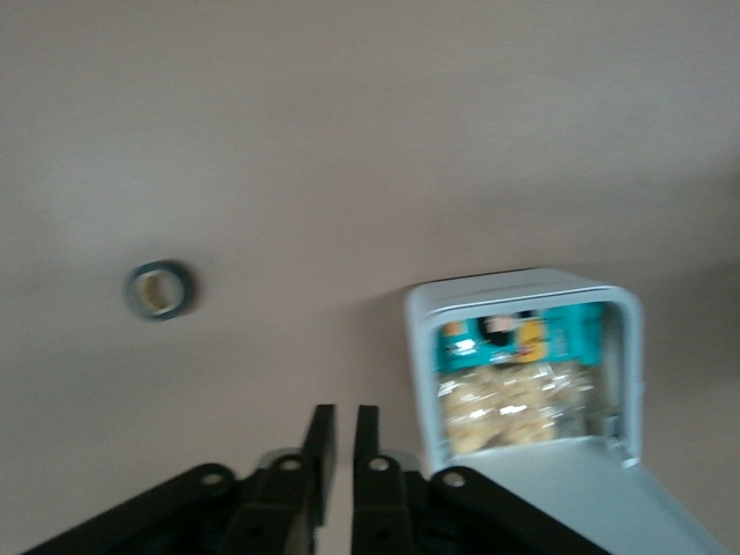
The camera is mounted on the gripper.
1. Compute the depth of the bin near 421,347 in camera coordinates. Answer in inches. Return JSON.
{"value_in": 11.8}
2. Compute the depth of the dark tape roll near 160,290 in camera coordinates. Answer in inches. Return JSON.
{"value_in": 16.0}
3. Compute the depth of the spot at 534,261 in camera coordinates. Answer in inches. Return JSON.
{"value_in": 16.1}
4. Compute the depth of the spot at 312,56 in camera coordinates. Answer in inches. Return JSON.
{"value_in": 14.6}
5. Compute the depth of the spot at 242,275 in camera coordinates. Answer in inches. Return JSON.
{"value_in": 16.0}
